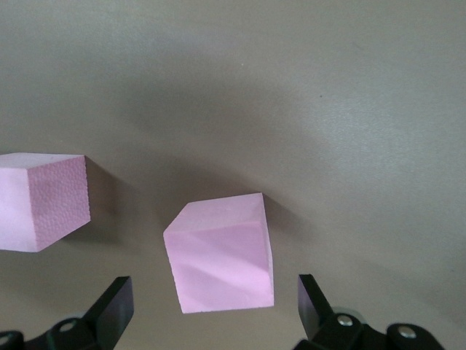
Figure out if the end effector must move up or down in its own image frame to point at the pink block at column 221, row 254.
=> up
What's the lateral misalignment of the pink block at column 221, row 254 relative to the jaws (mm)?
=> 3 mm to the right
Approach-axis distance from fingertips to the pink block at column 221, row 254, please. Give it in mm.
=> approximately 5 mm
